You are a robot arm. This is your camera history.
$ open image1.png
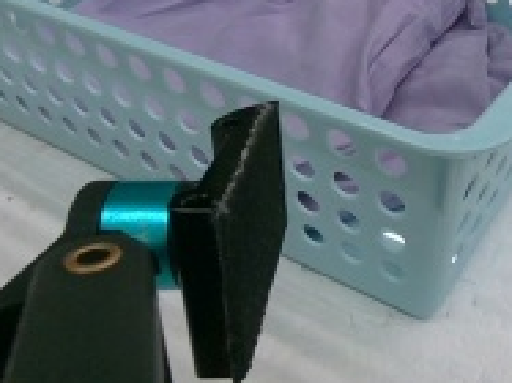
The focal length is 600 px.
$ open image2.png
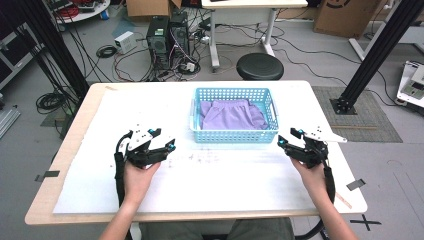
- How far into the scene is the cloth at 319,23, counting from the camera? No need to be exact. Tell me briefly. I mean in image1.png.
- Maybe 28 centimetres.
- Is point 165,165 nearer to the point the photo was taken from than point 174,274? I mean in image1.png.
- no
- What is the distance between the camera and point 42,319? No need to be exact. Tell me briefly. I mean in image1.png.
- I'd say 7 centimetres.
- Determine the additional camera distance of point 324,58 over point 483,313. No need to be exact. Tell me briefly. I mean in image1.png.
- Depth difference is 8 centimetres.
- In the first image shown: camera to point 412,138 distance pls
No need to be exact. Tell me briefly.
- 13 centimetres, roughly.
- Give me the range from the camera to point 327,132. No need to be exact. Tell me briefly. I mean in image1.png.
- Around 16 centimetres.
